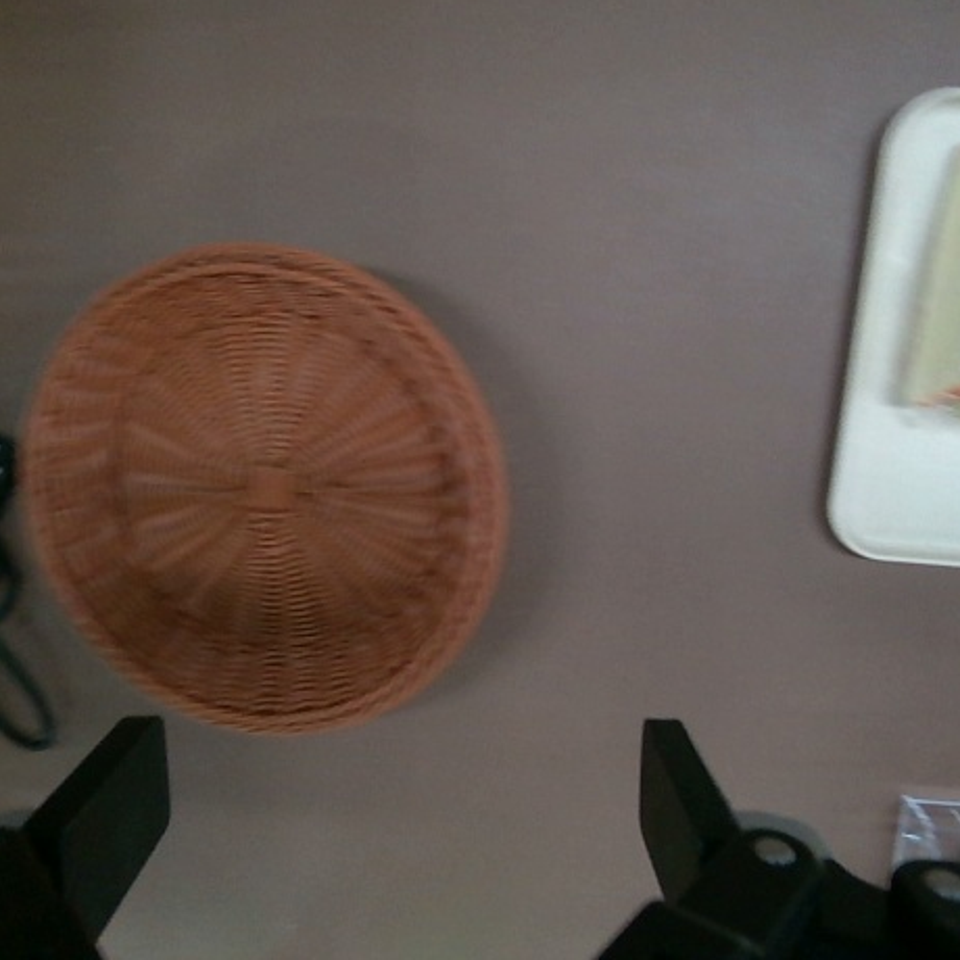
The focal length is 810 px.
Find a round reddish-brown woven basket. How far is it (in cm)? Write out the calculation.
Location: (264, 468)
Opposite edges: (154, 265), (378, 713)
Size in pixels = √((378 - 154)² + (713 - 265)²) = 501 px
Actual size ≈ 29.1 cm
Depth = focal length × actual size / size in pixels = 810 × 29.1 / 501 = 47.0 cm
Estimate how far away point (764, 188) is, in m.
0.465
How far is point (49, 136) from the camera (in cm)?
50.2
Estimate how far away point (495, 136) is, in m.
0.475
